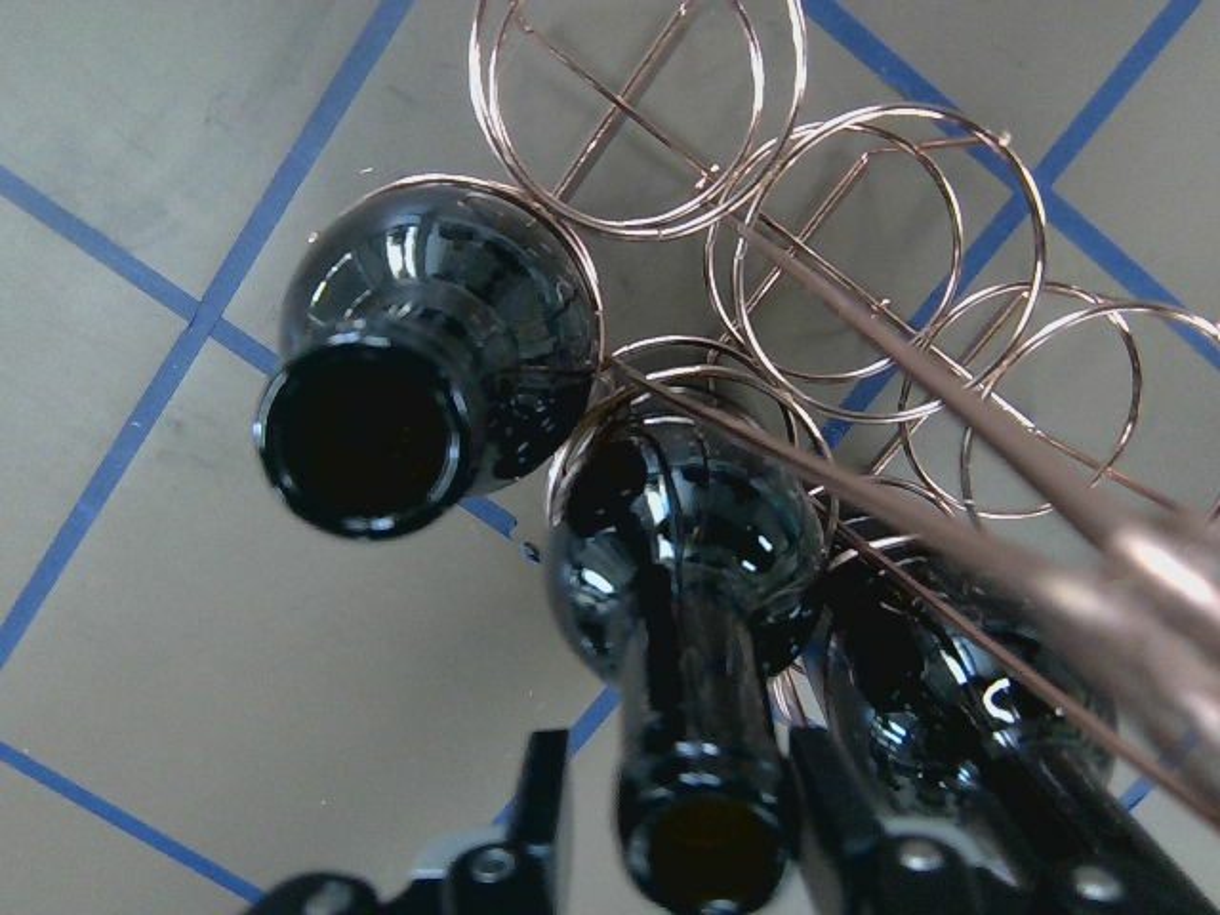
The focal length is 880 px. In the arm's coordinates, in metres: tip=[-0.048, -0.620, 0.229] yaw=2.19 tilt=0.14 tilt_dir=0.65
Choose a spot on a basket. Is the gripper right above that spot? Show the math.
Basket: at (630, 113)
Where the gripper would land: (680, 782)
Gap right in the picture ~ -0.002 m
Gap up in the picture ~ 0.145 m
Picture right, in the arm's axes = (cos(yaw), sin(yaw)) = (cos(2.19), sin(2.19)) = (-0.580, 0.814)
Picture up, in the arm's axes = (-sin(yaw), cos(yaw)) = (-0.814, -0.580)
Move = gap right * picture right + gap up * picture up = -0.002 * (-0.580, 0.814) + 0.145 * (-0.814, -0.580) = (-0.117, -0.086) m
Target = tip + move = (-0.048, -0.620) + (-0.117, -0.086) = (-0.165, -0.706) m
Distance to move = sqrt((-0.117)**2 + (-0.086)**2) = 0.145 m
Lined up (within 0.02 m)? 0.145 >= 0.02, so no
